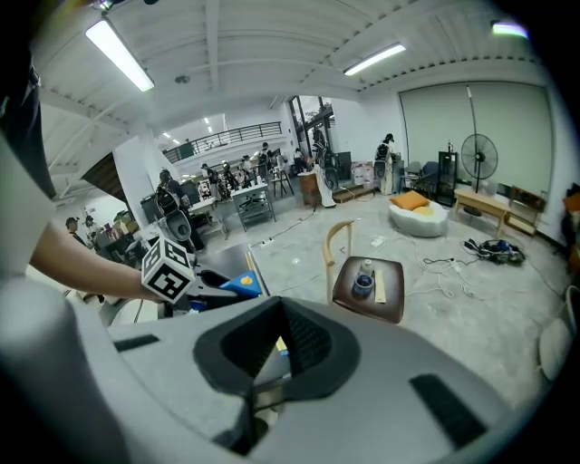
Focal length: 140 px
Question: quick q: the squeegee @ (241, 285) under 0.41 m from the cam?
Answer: yes

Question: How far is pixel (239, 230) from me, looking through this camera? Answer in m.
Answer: Depth: 2.79 m.

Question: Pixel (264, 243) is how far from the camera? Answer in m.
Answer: 2.13 m.

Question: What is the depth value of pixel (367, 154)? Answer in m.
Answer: 3.52 m or so.

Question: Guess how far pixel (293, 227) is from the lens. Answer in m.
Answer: It's roughly 2.36 m from the lens.

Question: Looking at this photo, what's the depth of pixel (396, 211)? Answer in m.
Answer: Looks like 1.57 m.

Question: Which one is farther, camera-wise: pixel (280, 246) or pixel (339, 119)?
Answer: The more distant is pixel (339, 119).

